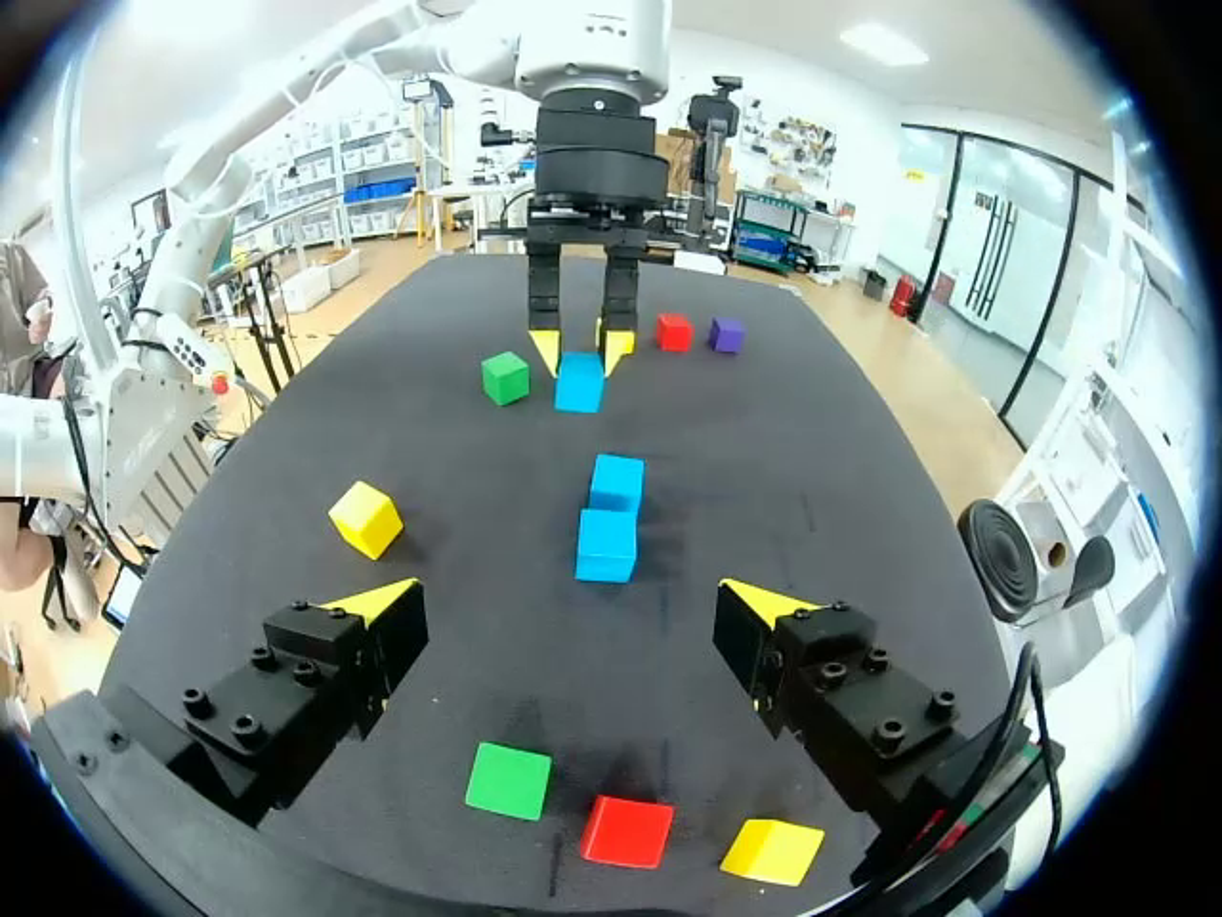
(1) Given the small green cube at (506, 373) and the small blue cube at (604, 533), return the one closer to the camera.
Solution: small blue cube
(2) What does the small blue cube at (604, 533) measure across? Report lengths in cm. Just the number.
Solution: 3.0
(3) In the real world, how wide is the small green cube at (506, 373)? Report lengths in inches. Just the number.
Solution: 1.6
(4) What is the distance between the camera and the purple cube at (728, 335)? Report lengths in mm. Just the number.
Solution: 420
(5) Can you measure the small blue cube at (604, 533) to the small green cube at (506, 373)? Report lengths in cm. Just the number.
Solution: 16.7
